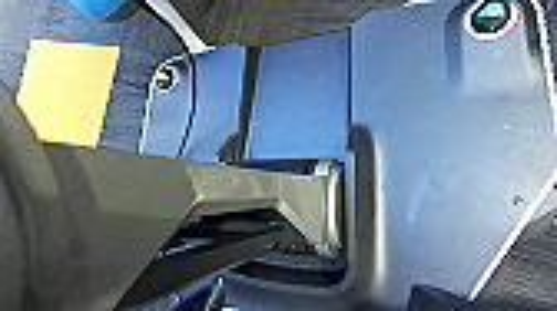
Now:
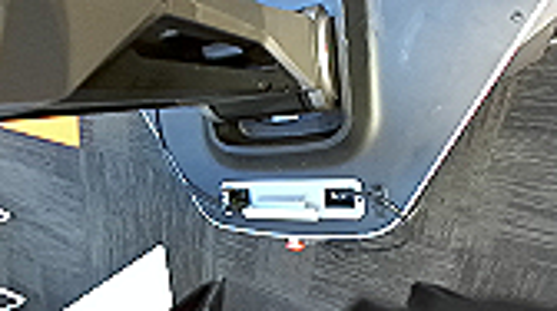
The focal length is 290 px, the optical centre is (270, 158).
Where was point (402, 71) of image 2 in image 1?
[408, 229]
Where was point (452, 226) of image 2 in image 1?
out of view
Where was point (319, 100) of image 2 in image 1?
[325, 251]
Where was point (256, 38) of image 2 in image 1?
[271, 204]
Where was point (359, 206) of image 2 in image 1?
out of view
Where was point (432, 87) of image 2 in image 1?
[438, 252]
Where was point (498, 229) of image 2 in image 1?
out of view
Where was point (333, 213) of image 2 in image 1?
out of view
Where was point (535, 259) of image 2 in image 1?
out of view
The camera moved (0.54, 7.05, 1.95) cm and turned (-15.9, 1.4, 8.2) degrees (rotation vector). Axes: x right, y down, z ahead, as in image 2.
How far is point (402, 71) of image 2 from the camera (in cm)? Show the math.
In image 1: (408, 229)
Lens distortion: small
With the camera's turn undone = (408, 229) rotated by (15.9, -1.4, -8.2) degrees = (400, 128)
Shift in y = 128 - 71 = 57 px
Pixels from centre = 128 - 158 = -30 px
Depth = (focal length · move down - pixels from centre · move ahead) / shift = (290 · 7.05 - (-30) · 1.95) / 57 = (2044.5 - (-58.5)) / 57 = 2103 / 57 = 36.9 cm
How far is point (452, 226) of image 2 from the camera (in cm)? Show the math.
In image 1: out of view, so can't triangulate
Estimated depth ≈ 63.1 cm
